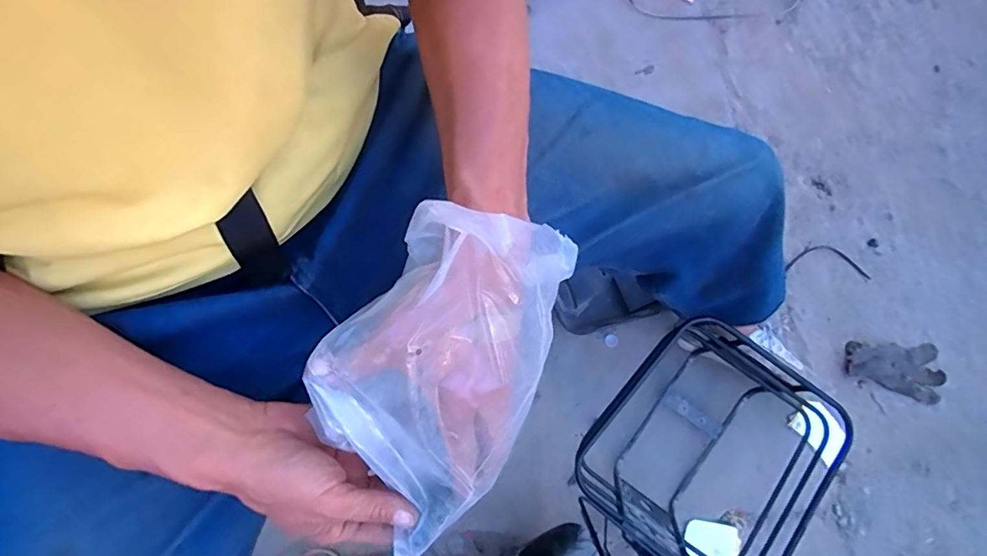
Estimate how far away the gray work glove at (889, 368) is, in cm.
92.6
